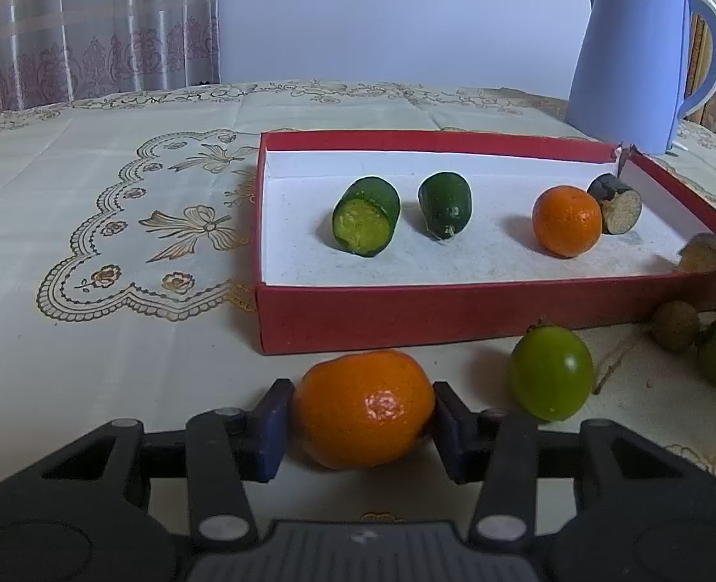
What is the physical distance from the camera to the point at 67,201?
0.295 m

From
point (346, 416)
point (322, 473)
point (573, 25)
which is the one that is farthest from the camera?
point (573, 25)

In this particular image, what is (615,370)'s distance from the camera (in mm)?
190

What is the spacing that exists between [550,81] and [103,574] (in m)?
1.230

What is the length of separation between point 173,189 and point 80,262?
0.323ft

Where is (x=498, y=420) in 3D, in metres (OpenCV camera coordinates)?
(0.032, 0.030, 0.102)

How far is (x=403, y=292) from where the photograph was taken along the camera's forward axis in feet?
0.575

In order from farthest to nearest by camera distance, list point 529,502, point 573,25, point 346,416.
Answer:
point 573,25
point 346,416
point 529,502

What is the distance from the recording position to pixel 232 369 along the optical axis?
0.181m

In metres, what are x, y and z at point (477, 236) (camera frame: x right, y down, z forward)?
(0.072, -0.033, 0.277)

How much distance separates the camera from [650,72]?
44.3 centimetres

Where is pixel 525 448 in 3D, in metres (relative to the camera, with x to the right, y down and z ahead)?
(0.032, 0.031, 0.085)

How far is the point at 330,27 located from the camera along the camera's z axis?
108.9 cm

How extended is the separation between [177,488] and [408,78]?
117.3 centimetres

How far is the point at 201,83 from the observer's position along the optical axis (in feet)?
4.054

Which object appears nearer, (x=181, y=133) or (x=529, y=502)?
(x=529, y=502)

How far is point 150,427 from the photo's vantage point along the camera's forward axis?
154mm

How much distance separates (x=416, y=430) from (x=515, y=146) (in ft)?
0.956

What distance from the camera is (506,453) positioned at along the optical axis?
83 mm

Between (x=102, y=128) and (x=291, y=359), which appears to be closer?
(x=291, y=359)

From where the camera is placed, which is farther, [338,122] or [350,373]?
[338,122]

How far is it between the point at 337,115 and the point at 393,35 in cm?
75.2

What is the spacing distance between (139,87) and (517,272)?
1.139 metres
